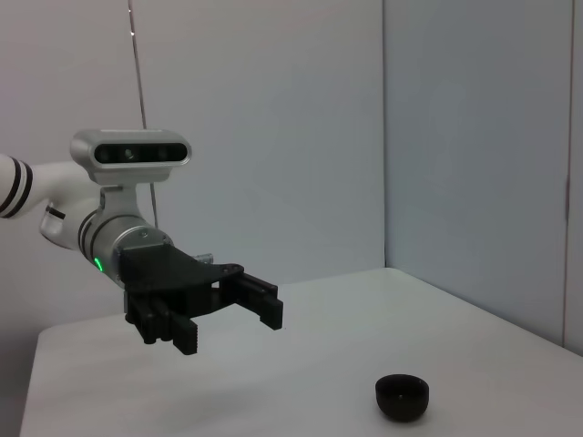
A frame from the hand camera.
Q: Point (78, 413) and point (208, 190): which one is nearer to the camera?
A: Point (78, 413).
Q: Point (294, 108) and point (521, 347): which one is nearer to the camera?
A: Point (521, 347).
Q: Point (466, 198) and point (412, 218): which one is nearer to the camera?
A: Point (466, 198).
